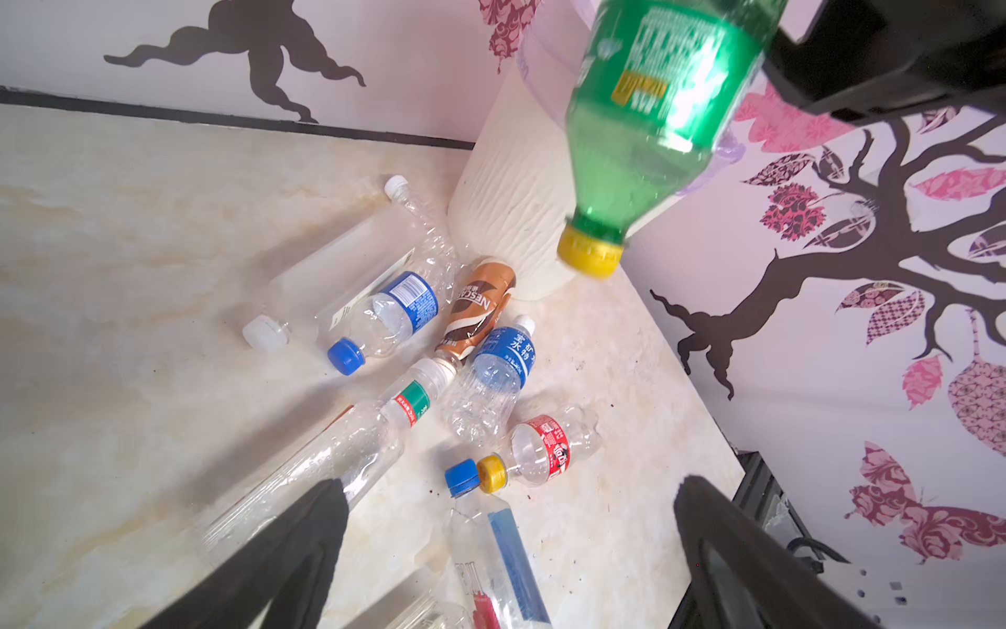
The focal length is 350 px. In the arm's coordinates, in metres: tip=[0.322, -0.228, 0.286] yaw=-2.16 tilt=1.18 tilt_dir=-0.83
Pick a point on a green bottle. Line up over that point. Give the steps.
Green bottle: pixel (672, 60)
Going straight down, the gripper lands at: (335, 557)
Error right in the image ≈ 0.018 m
Error up in the image ≈ 0.111 m
Image right, in the arm's axes = (cos(yaw), sin(yaw)) = (cos(-2.16), sin(-2.16)) = (-0.556, -0.831)
Image up, in the arm's axes = (-sin(yaw), cos(yaw)) = (0.831, -0.556)
Move = error right * image right + error up * image up = 0.018 * (-0.556, -0.831) + 0.111 * (0.831, -0.556) = (0.082, -0.077) m
Target = tip + move = (0.322, -0.228) + (0.082, -0.077) = (0.404, -0.305) m
Distance to move = sqrt(0.082^2 + (-0.077)^2) = 0.112 m
Already lined up (within 0.02 m)? 0.112 >= 0.02, so no
